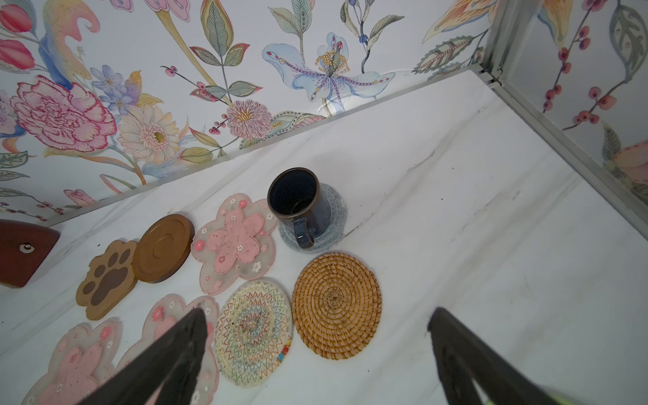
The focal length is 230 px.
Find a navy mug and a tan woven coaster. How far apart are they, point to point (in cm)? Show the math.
Navy mug: at (298, 179), depth ≈ 28.6 cm
Tan woven coaster: at (336, 294), depth ≈ 27.0 cm
Difference across the image ≈ 13.7 cm
Depth difference = 28.6 − 27.0 = 1.6 cm
Total distance = √(difference across the image² + depth difference²) = √(13.7² + 1.6²) = 13.8 cm
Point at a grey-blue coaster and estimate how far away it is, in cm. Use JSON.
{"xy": [327, 239], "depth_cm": 30.7}
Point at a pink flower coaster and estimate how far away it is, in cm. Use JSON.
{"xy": [233, 245], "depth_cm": 35.0}
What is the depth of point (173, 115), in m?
0.427
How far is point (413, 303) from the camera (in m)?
0.247
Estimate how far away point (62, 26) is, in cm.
30.7
